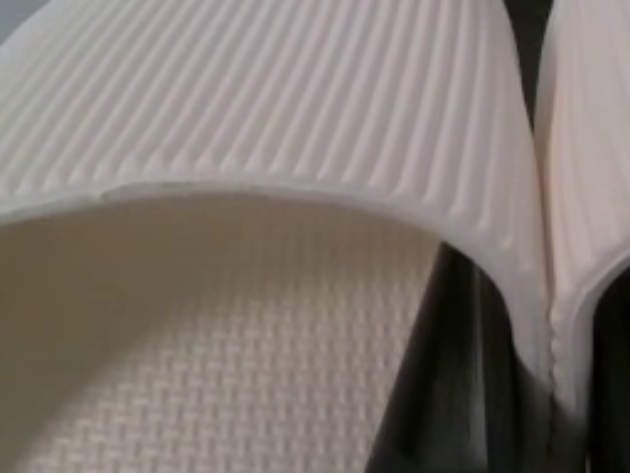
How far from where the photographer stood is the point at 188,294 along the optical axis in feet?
0.76

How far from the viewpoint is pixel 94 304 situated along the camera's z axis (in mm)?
226

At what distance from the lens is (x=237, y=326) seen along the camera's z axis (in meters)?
0.23

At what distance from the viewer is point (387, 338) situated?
227 millimetres

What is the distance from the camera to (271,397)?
0.718 ft

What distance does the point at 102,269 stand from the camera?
224mm

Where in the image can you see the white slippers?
[289, 149]

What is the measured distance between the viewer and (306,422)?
215 mm
